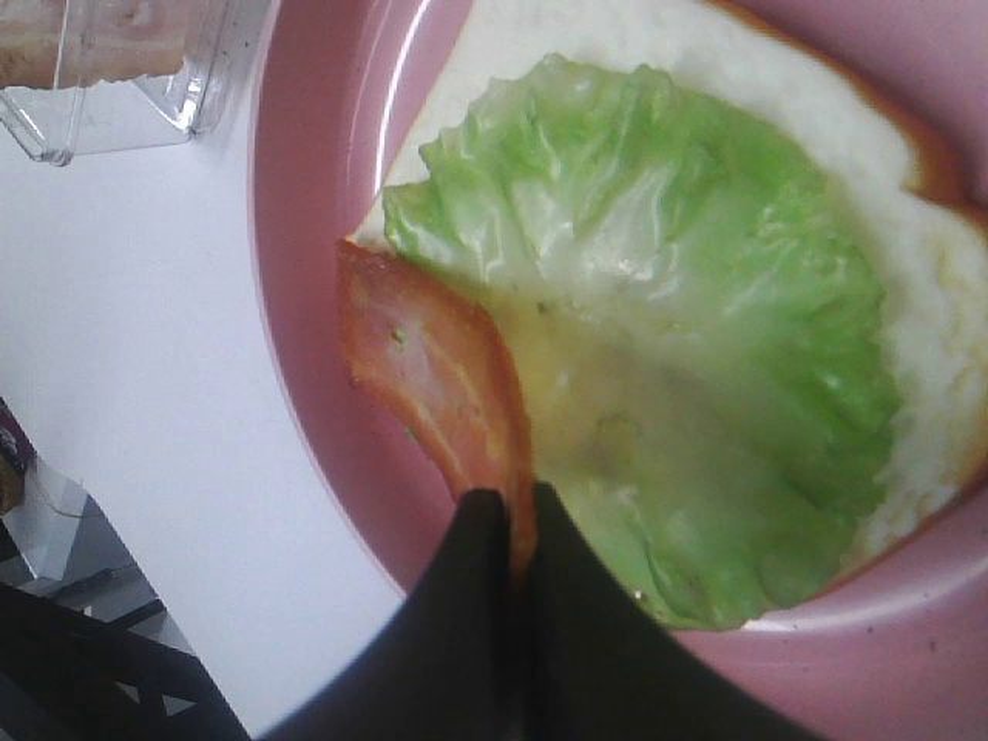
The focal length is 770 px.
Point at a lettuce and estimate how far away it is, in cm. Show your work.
Pixel: (667, 266)
Opposite edges: (525, 75), (841, 566)
Span in the image = √((841 - 525)² + (566 - 75)²) = 584 px
Actual span ≈ 10.8 cm
Distance = focal length · actual span / span in the image = 770 · 10.8 / 584 = 14.2 cm
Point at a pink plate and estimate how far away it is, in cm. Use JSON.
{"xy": [880, 659], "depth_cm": 14.9}
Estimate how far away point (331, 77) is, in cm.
19.6
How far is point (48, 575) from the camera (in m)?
1.17
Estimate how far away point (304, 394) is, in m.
0.20
